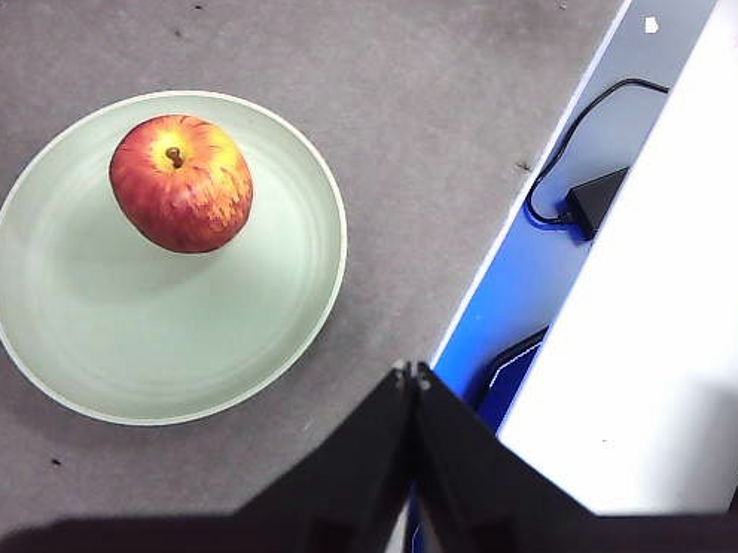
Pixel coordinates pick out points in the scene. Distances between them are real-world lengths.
Distance, the spot at (314, 363) to the spot at (493, 353)?

The distance of the spot at (314, 363) from the spot at (493, 353) is about 73.0 centimeters.

Report the depth value at the spot at (90, 76).

In camera coordinates, the spot at (90, 76) has a depth of 46.2 centimeters.

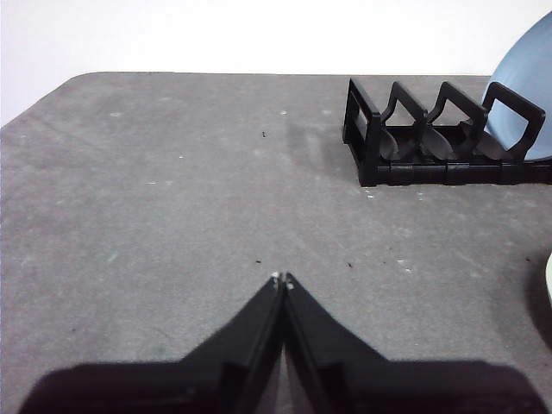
Distance, the spot at (323, 242) to the spot at (147, 323)?

The distance of the spot at (323, 242) from the spot at (147, 323) is about 15.3 centimeters.

Report the depth value at the spot at (323, 242).

In camera coordinates, the spot at (323, 242) has a depth of 33.4 centimeters.

